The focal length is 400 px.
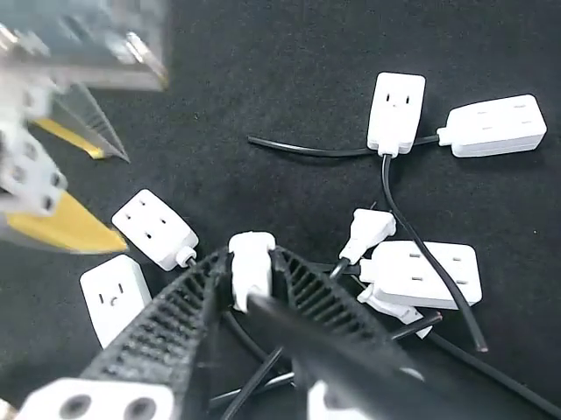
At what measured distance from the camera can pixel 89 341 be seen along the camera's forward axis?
227 mm

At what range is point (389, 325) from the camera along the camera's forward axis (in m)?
0.211

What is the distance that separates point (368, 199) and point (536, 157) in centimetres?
10.4

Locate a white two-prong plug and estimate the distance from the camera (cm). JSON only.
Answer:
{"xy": [251, 243], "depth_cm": 13.4}

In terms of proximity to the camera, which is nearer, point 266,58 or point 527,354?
point 527,354

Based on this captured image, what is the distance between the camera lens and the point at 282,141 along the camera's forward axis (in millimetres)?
272

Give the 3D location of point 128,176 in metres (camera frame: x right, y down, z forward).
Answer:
(-0.101, -0.019, 0.275)

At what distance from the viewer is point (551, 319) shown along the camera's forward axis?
7.92 inches

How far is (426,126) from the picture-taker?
262 mm

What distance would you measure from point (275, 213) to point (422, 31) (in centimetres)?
18.3

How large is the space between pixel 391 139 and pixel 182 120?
0.485 feet

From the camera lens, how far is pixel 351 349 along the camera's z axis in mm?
85

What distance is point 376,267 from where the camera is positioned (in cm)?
20.7

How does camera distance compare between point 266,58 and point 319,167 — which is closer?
point 319,167

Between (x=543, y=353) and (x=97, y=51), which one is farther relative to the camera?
(x=543, y=353)

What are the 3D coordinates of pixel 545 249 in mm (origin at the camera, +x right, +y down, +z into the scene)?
(147, 25, 217)

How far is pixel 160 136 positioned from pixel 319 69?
126 millimetres

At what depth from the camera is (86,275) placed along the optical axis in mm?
227
